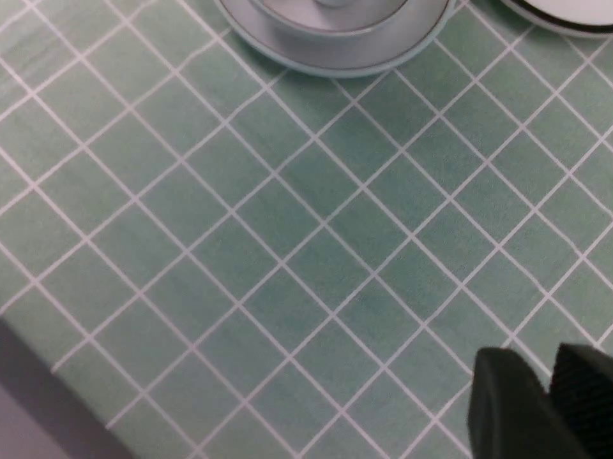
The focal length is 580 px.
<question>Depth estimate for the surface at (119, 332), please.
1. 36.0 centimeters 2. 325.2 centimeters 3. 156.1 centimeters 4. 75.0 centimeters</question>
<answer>1. 36.0 centimeters</answer>
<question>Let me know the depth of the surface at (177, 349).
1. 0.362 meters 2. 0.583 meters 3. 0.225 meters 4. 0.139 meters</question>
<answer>1. 0.362 meters</answer>
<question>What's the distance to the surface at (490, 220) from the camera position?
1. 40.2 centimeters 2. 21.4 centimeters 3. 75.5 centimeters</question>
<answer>1. 40.2 centimeters</answer>
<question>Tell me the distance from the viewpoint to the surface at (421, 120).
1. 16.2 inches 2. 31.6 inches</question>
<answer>1. 16.2 inches</answer>
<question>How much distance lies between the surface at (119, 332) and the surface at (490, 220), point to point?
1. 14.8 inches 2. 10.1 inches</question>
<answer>2. 10.1 inches</answer>
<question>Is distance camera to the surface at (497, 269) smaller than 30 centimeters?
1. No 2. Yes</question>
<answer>1. No</answer>
